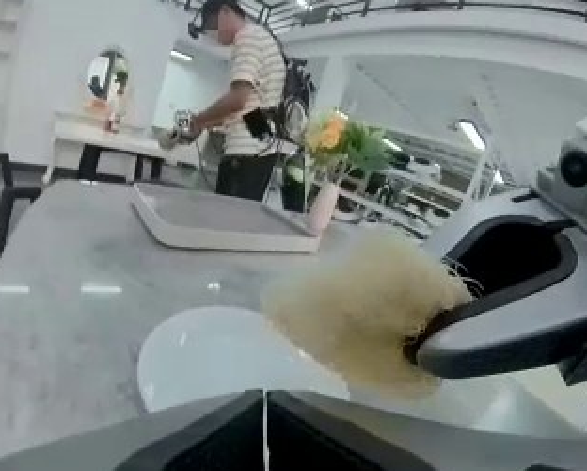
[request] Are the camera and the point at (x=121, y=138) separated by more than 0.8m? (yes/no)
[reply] Yes
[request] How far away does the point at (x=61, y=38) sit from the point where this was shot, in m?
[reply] Roughly 2.0m
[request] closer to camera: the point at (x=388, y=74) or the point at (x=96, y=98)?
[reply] The point at (x=96, y=98)
